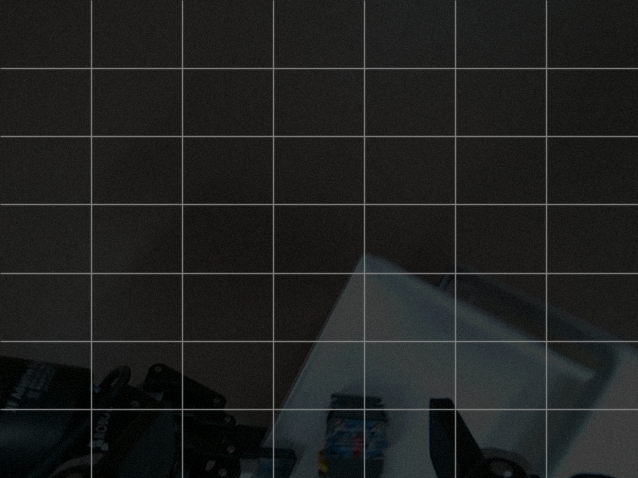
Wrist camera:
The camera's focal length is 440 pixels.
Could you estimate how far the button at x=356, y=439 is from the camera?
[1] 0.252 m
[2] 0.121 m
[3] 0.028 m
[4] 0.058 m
1
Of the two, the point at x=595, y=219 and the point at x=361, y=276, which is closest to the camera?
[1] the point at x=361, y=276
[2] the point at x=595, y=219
1
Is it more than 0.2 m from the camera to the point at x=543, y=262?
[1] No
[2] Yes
2
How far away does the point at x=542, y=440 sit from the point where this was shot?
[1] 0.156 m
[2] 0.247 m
2
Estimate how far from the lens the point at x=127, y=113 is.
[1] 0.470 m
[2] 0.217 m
1
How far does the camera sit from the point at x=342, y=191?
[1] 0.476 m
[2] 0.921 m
1
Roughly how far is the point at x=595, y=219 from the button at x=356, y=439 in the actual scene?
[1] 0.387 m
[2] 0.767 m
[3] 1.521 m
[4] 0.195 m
1
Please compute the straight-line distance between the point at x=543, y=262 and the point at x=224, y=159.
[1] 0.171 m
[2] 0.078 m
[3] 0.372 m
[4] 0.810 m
3
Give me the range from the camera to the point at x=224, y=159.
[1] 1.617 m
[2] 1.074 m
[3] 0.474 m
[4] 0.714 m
3
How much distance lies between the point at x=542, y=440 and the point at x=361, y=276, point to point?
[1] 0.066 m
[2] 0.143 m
2
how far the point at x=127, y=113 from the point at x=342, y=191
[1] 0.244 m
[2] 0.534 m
1
